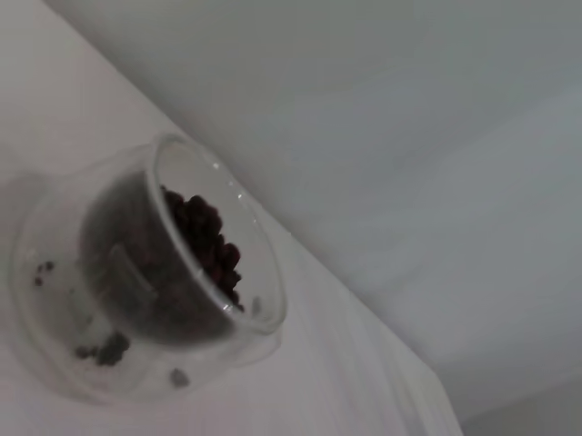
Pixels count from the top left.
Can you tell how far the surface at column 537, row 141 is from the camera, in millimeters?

564 millimeters or so.

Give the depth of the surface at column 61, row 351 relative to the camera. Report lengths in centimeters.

That's 21 centimeters.

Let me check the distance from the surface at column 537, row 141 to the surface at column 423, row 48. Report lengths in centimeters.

It comes to 19 centimeters.

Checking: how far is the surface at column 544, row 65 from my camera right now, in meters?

Roughly 0.49 meters.

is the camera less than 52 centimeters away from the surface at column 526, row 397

nope

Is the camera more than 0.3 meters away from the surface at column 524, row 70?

yep

